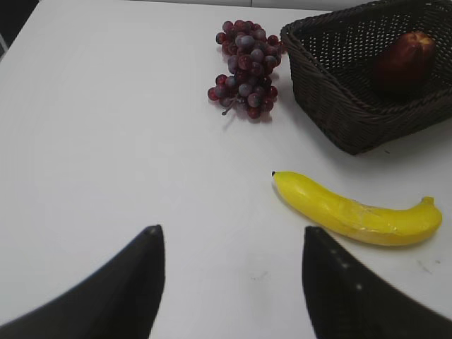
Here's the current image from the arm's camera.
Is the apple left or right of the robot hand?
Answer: Right
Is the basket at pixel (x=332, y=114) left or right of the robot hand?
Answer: Right
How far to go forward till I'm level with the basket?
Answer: 29.6 cm
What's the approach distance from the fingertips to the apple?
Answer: 36.7 cm
